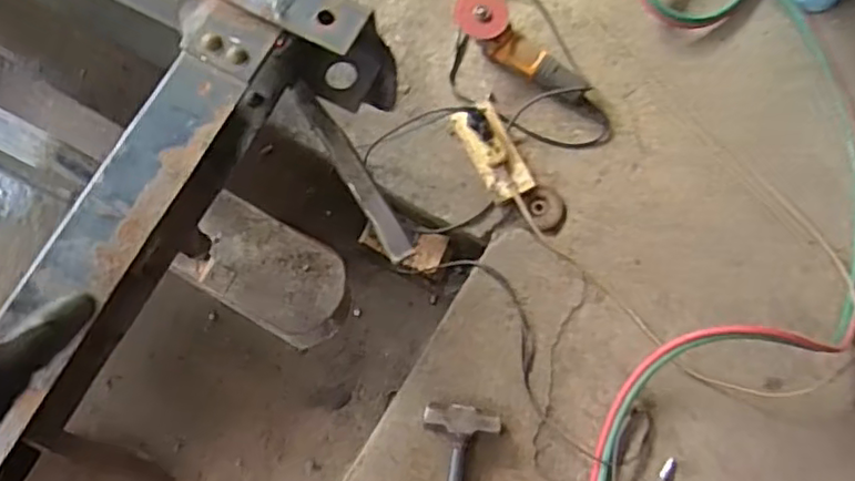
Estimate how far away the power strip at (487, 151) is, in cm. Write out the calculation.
Opposite edges: (464, 109), (515, 197)
Actual size ≈ 19.0 cm
Size in pixels = sqrt((515 - 464)^2 + (197 - 109)^2) = 102 px
Focal length ≈ 690 px
Depth = focal length * actual size / size in pixels = 690 * 19.0 / 102 = 128.5 cm
